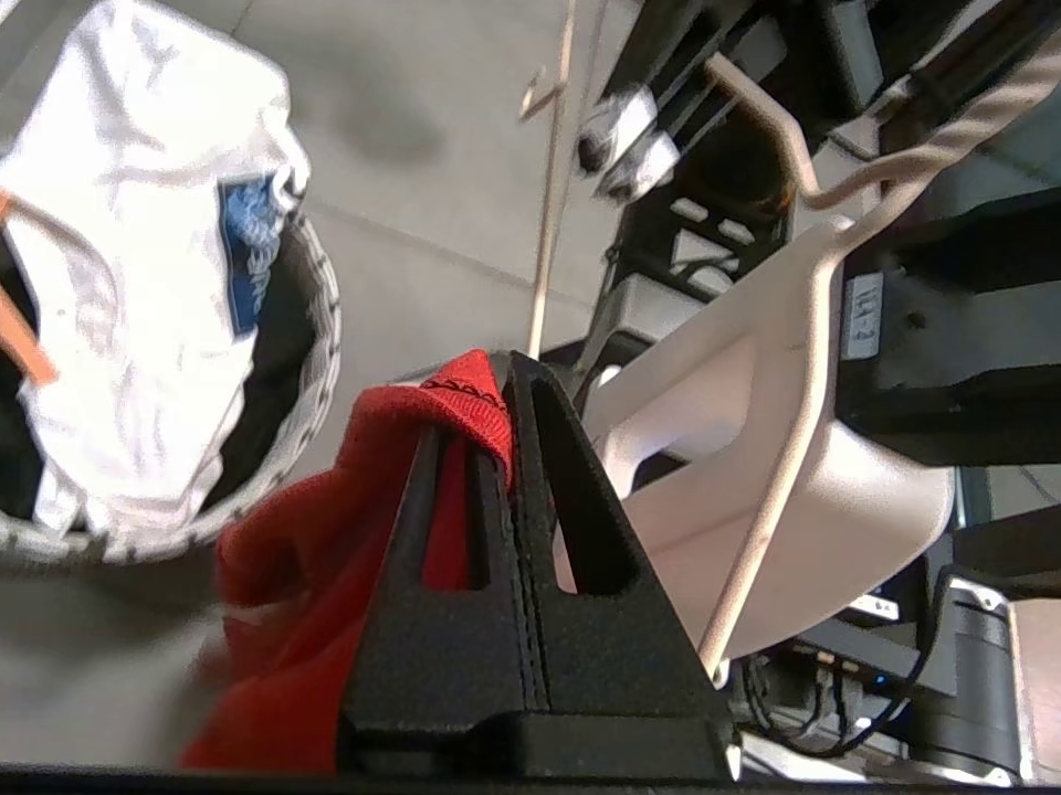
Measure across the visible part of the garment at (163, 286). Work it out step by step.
Physical size: about 21.1 cm
Opposite edges: (12, 243), (258, 313)
Apparent size = sqrt((258 - 12)^2 + (313 - 243)^2) = 256 px
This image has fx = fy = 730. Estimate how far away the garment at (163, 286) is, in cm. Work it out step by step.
Distance = focal length * physical size / apparent size = 730 * 21.1 / 256 = 60.2 cm
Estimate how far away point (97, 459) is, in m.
0.566
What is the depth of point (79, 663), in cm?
80.0
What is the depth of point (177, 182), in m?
0.604
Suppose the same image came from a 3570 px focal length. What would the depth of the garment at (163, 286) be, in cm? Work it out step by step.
Distance = focal length * physical size / apparent size = 3570 * 21.1 / 256 = 294.2 cm
